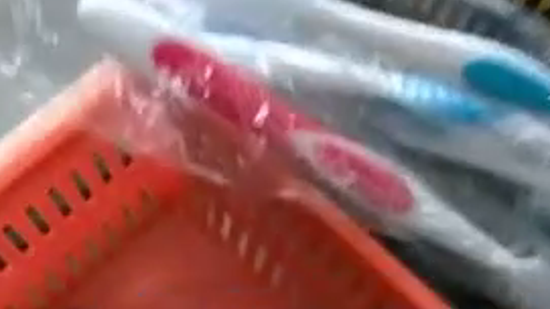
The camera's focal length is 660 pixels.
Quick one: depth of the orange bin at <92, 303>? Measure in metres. 0.190 metres, roughly.
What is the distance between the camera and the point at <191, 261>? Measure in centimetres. Around 19.8 centimetres.
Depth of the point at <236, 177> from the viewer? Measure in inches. Roughly 6.1 inches from the viewpoint.
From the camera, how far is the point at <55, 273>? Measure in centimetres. Approximately 18.0 centimetres.
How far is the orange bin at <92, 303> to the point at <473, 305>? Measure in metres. About 0.110 metres, straight-line.
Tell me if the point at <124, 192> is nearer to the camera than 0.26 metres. Yes
